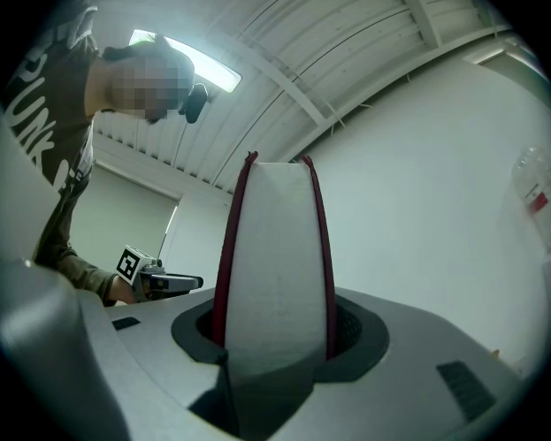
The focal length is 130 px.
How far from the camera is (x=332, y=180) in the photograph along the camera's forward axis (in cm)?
112.3

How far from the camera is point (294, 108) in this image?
1206mm

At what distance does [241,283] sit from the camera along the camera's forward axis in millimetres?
66

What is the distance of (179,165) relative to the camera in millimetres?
1710

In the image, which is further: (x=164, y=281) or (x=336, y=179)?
(x=336, y=179)

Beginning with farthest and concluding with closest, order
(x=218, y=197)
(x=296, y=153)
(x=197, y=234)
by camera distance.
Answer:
(x=218, y=197) > (x=197, y=234) > (x=296, y=153)

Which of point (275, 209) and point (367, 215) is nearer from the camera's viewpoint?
point (275, 209)

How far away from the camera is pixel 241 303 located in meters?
0.06

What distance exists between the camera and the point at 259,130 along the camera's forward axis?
1417 mm

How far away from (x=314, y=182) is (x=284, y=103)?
5.364 feet

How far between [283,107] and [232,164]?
1041 millimetres

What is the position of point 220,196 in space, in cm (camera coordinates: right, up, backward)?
(-93.5, 40.5, -216.5)

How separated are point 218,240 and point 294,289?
2005mm

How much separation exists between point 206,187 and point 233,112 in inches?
49.04

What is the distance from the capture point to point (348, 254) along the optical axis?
807 mm

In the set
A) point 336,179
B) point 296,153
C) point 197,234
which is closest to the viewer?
point 336,179

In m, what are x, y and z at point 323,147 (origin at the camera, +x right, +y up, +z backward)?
(0.547, 0.843, -1.365)

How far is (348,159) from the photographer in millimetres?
1047

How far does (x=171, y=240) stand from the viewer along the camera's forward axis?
144.5 cm

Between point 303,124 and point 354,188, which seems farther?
point 303,124

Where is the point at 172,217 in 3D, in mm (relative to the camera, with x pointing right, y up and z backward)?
(-1392, 31, -1561)

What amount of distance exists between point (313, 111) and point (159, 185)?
2.19m

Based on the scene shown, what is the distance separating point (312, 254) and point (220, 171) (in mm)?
2155
